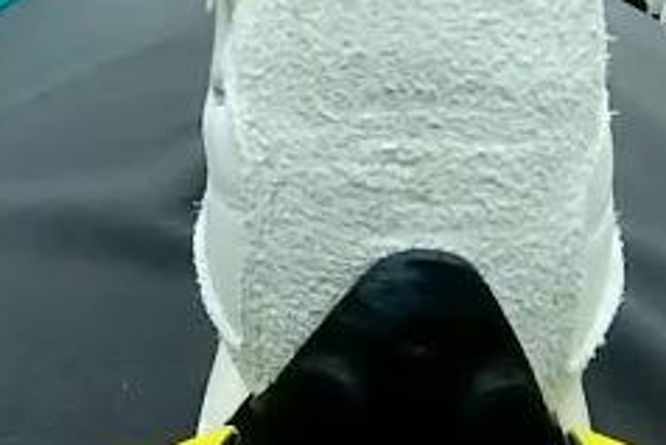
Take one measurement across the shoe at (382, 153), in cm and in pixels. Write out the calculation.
Real span: about 6.0 cm
Edges: (204, 155), (613, 152)
Apparent span = sqrt((613 - 204)^2 + (155 - 152)^2) = 409 px
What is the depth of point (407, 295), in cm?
7.7
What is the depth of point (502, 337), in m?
0.080
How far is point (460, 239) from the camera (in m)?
0.080
